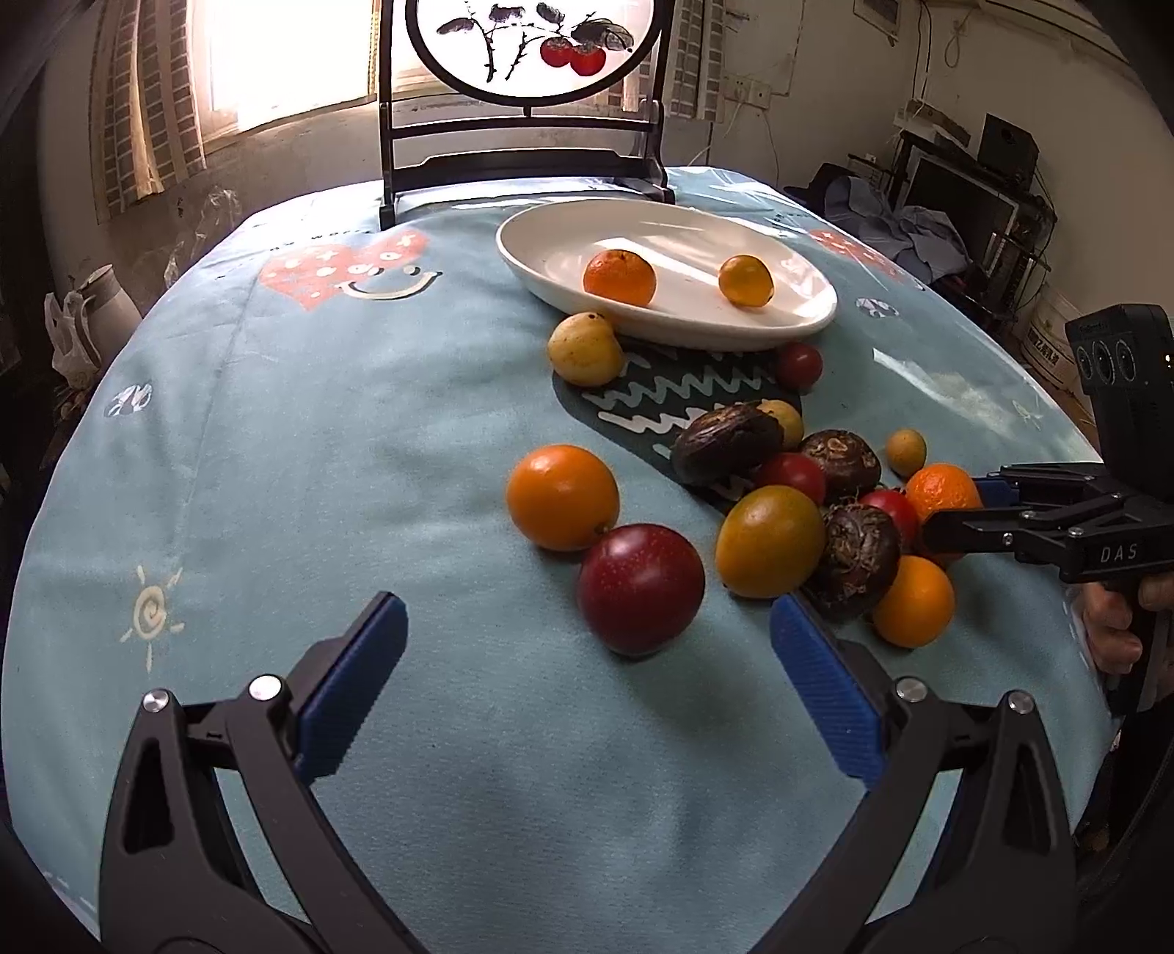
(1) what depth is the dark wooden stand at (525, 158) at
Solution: about 46.6 centimeters
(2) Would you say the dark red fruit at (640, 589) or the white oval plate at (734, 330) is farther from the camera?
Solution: the white oval plate
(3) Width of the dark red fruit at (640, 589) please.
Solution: about 3.8 centimeters
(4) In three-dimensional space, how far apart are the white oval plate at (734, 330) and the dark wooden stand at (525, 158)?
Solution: about 42.9 centimeters
